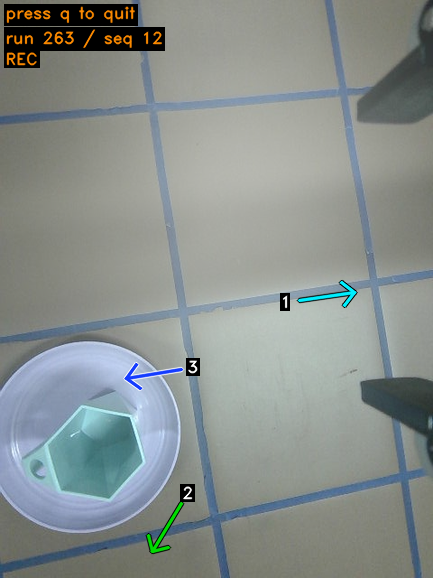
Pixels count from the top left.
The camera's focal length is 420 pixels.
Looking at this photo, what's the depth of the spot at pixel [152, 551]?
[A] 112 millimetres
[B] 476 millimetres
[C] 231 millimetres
B
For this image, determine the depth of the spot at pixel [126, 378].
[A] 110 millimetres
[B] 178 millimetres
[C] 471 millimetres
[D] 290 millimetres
C
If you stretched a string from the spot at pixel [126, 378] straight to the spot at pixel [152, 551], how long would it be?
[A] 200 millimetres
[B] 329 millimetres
A
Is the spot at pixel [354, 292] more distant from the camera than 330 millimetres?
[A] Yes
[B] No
A
